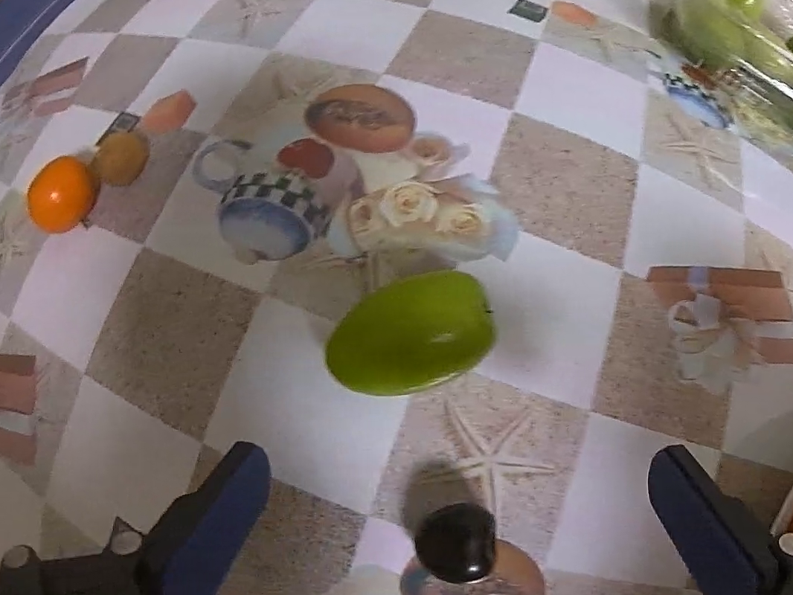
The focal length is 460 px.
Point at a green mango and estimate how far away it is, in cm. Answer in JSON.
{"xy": [419, 329], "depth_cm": 13.6}
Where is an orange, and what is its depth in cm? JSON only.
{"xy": [68, 205], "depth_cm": 14.6}
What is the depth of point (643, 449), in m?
0.166
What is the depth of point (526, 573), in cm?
14.7
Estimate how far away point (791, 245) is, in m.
0.208
